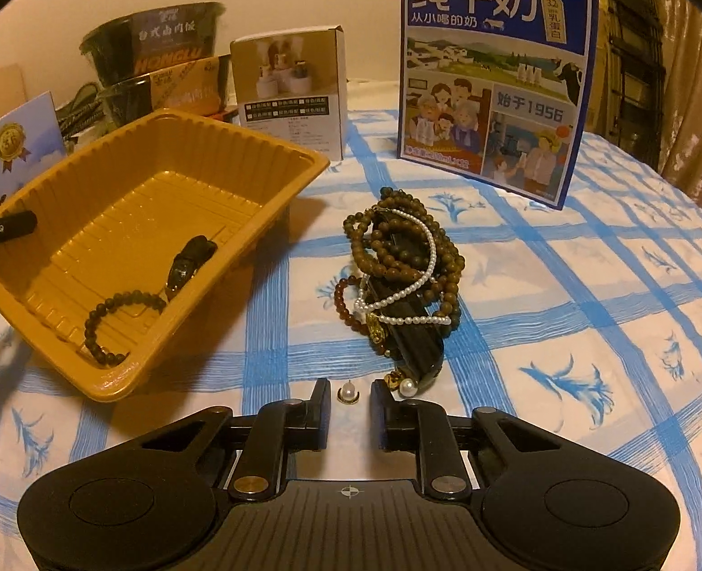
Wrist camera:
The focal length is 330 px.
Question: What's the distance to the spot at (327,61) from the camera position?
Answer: 339 mm

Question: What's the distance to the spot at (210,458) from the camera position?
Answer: 65 mm

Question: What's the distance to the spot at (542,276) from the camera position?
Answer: 239 mm

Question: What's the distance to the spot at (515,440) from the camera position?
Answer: 70 mm

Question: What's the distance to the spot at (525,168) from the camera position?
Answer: 336 mm

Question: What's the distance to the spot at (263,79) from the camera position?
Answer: 355 mm

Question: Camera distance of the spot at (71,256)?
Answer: 221 mm

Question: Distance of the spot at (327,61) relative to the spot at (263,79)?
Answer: 83 mm

